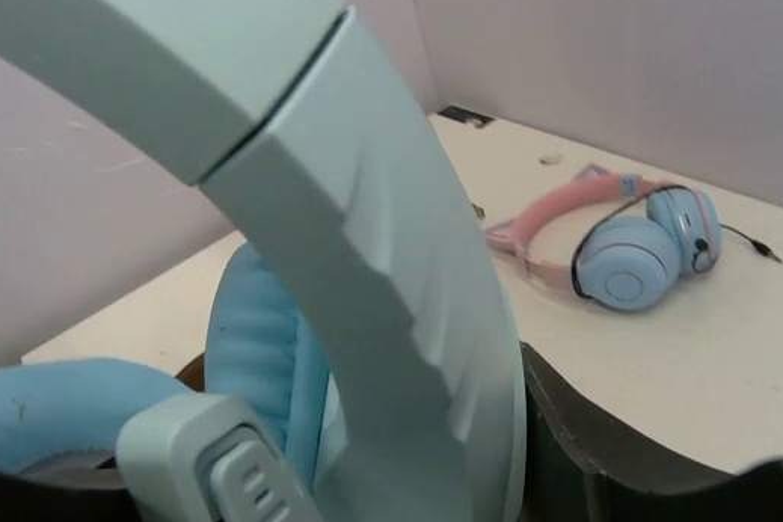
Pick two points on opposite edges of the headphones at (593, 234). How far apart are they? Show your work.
True size ≈ 21.2 cm
Endpoints: (516, 217), (716, 262)
Size in the image = sqrt((716 - 516)^2 + (262 - 217)^2) = 205 px
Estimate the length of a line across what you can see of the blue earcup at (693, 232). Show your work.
True size ≈ 7.7 cm
Endpoints: (668, 190), (713, 264)
Size in the image = sqrt((713 - 668)^2 + (264 - 190)^2) = 87 px
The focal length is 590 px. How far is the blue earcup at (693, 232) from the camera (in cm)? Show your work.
Depth = focal length * true size / size in the image = 590 * 7.7 / 87 = 52.2 cm
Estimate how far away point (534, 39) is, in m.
0.750
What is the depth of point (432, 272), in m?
0.064
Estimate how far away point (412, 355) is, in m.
0.063
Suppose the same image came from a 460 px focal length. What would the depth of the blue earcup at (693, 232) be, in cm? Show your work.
Depth = focal length * true size / size in the image = 460 * 7.7 / 87 = 40.7 cm
